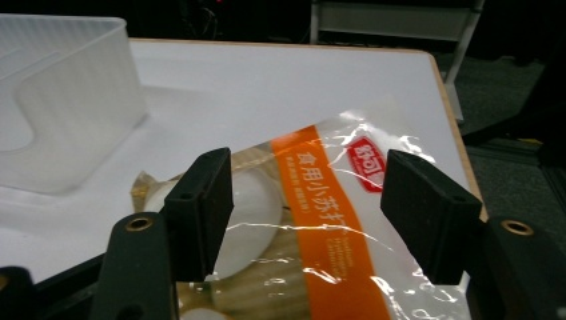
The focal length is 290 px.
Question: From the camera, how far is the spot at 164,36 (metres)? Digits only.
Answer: 1.457

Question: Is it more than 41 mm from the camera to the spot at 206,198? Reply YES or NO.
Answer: YES

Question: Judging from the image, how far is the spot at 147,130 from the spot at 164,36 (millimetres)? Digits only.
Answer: 1388

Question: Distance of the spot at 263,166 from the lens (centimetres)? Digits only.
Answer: 19.7

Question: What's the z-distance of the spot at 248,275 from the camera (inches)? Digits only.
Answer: 5.5

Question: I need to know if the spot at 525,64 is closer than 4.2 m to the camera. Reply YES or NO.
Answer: YES

